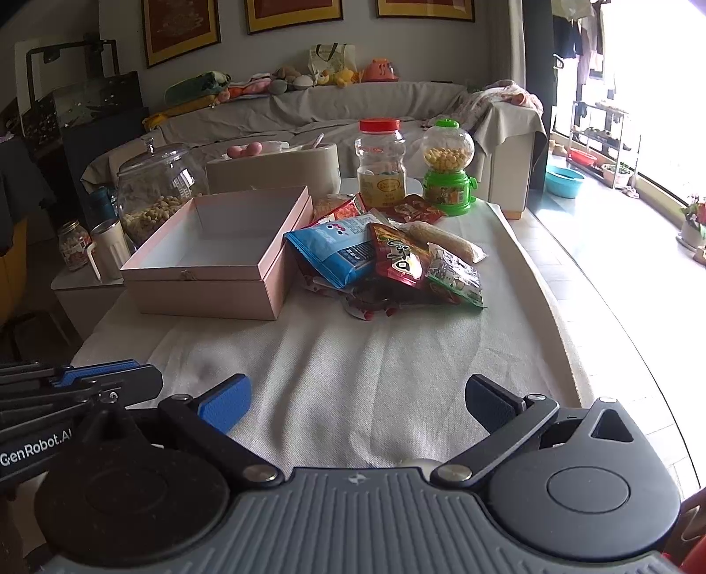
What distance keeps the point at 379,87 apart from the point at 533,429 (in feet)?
7.249

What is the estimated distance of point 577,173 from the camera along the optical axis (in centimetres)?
208.2

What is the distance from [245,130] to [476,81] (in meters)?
1.639

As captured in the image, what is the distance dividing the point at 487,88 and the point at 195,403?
2.006 metres

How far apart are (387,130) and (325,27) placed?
2.034 metres

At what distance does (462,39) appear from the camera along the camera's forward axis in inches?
65.61

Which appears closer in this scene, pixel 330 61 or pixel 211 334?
pixel 211 334

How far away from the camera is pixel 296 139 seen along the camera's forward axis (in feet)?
5.490

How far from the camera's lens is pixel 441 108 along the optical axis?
181.6 centimetres

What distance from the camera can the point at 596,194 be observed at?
2095mm

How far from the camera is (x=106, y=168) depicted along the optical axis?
1472 mm

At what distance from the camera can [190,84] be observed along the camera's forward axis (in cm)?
172.2

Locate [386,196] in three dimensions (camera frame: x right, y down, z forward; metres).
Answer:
(0.046, -0.163, 0.510)

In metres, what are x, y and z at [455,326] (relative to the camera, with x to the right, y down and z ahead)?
(0.094, 0.027, 0.308)

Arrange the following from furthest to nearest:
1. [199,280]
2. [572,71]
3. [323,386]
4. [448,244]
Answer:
[572,71] → [448,244] → [199,280] → [323,386]

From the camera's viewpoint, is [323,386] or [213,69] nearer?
[323,386]

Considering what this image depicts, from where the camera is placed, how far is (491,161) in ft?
4.810

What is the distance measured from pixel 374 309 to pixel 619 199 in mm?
2918

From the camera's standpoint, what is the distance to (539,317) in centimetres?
29.9

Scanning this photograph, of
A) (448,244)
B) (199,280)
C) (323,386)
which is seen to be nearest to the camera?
(323,386)

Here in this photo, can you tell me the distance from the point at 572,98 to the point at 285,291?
3.941 meters

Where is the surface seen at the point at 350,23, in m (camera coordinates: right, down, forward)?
(-0.049, -1.873, 1.660)
